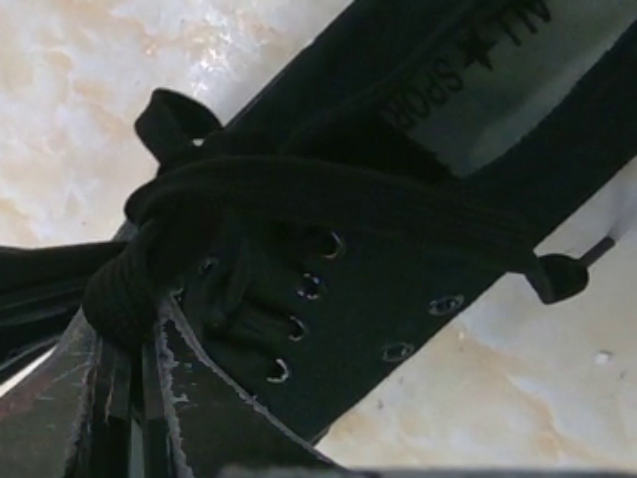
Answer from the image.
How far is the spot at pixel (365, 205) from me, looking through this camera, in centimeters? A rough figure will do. Depth: 17 centimeters.
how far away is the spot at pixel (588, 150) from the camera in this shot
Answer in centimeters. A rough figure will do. Around 16 centimeters.
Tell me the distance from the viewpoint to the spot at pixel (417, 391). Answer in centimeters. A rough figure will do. Approximately 25 centimeters.
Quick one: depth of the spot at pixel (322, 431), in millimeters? Roughly 225 millimeters from the viewpoint.
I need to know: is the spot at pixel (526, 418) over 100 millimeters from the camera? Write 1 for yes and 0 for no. 1
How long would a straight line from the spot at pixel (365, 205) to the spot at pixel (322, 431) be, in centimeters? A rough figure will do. About 8 centimeters.
